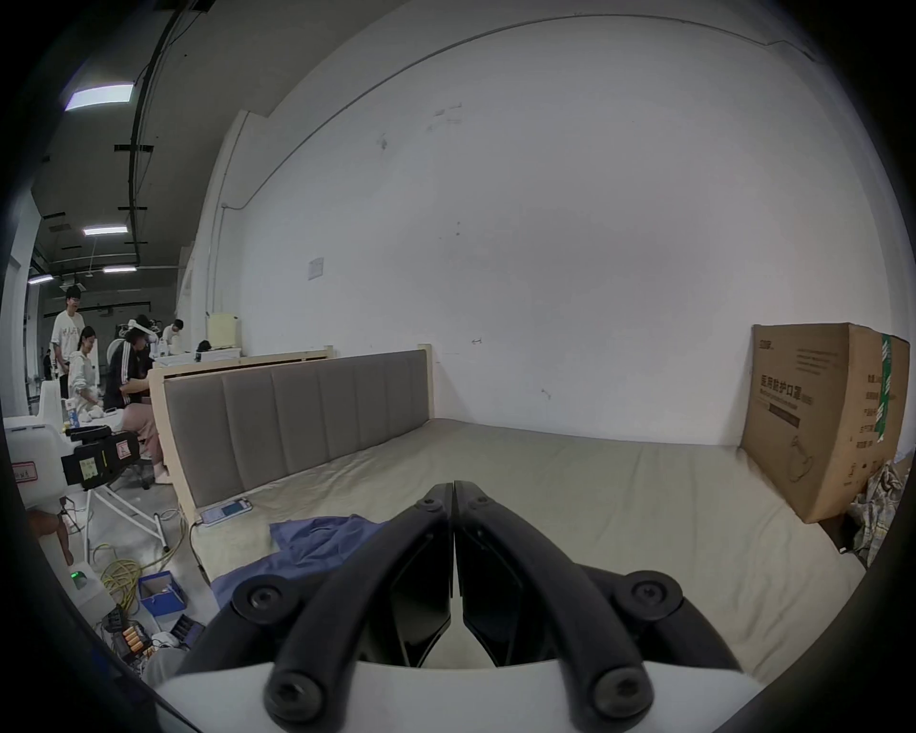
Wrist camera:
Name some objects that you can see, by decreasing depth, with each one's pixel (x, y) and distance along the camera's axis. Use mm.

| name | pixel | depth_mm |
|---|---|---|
| gray upholstered headboard | [234, 432] | 559 |
| blue cloth | [317, 544] | 426 |

